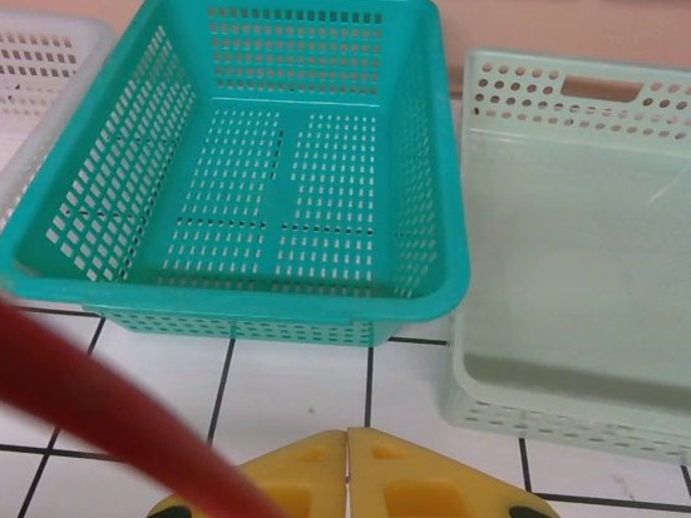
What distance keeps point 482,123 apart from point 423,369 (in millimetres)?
268

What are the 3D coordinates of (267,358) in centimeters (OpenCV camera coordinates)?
(-5.5, 7.0, 34.6)

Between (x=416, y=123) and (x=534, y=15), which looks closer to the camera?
(x=416, y=123)

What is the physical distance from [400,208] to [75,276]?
23.7cm

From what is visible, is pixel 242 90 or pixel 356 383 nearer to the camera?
pixel 356 383

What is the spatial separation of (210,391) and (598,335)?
0.923 ft

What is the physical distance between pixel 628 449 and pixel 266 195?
330mm

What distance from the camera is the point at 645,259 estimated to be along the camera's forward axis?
40.8 centimetres

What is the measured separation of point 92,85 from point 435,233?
0.892 feet

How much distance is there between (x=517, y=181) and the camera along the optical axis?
460 mm

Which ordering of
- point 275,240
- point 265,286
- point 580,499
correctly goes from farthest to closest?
point 275,240
point 265,286
point 580,499

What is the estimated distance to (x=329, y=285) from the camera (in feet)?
1.26

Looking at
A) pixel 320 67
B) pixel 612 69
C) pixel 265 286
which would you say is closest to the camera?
pixel 265 286

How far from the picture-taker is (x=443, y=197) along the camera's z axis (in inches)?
11.84

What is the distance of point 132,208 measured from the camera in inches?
15.06

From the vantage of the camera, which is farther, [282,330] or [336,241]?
[336,241]

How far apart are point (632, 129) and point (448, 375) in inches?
12.98

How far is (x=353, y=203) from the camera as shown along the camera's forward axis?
43.6 centimetres

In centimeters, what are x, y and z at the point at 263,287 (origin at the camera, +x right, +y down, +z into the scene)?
(-6.3, 2.2, 38.0)

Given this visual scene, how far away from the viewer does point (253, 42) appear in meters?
0.48

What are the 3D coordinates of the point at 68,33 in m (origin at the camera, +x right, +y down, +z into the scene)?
(-0.239, -0.194, 0.424)

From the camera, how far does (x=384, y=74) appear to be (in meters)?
0.50

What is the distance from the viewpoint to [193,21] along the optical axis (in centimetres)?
47.1
